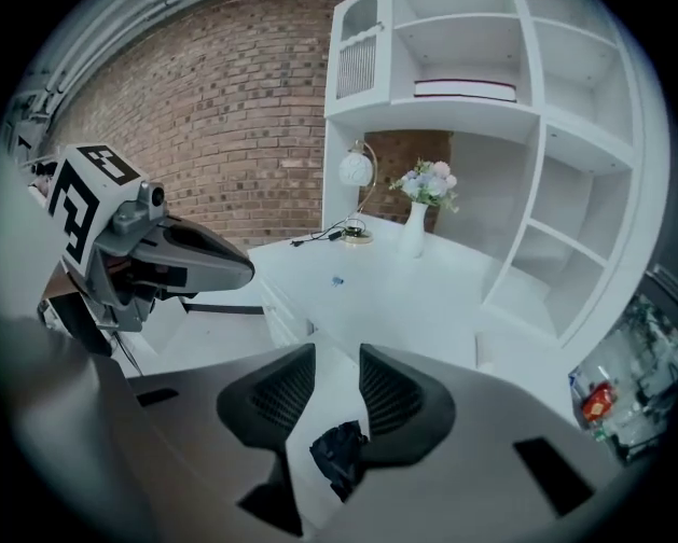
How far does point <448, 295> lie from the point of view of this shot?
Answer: about 0.395 m
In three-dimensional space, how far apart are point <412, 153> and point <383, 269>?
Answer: about 0.834 m
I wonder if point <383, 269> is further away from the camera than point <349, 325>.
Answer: yes
